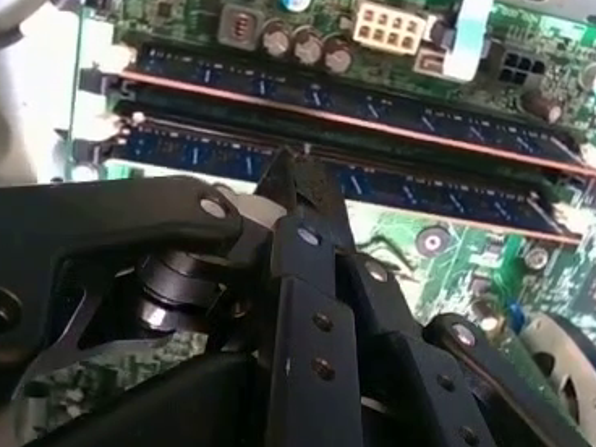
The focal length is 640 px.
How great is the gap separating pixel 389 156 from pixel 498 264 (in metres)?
0.06

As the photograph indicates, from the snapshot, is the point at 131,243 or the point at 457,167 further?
the point at 457,167

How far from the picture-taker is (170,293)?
0.11m

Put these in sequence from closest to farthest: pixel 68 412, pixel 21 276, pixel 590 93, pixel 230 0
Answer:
pixel 21 276, pixel 230 0, pixel 590 93, pixel 68 412

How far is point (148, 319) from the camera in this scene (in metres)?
0.10

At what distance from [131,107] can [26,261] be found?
0.12m

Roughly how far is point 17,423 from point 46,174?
6.12 inches

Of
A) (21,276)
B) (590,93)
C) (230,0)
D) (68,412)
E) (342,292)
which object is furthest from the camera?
(68,412)

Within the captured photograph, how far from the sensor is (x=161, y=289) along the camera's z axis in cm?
10.5

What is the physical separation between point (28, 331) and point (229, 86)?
0.359 ft

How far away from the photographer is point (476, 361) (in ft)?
0.36

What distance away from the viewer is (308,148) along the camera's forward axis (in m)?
0.20

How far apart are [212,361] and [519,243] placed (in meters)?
0.17

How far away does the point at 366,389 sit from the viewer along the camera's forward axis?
0.330 feet

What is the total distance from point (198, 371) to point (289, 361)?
0.01 m

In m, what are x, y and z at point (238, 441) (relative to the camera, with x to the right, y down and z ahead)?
(-0.007, 0.025, 0.074)

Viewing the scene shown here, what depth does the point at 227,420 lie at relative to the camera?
76mm

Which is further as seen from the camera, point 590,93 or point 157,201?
point 590,93

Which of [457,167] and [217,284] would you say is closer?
[217,284]

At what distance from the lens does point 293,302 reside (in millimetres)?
92

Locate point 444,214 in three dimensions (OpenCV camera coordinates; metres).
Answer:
(0.041, -0.003, 0.182)

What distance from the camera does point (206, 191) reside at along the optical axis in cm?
11.4

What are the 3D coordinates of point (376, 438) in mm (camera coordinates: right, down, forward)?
(10, 29, 86)
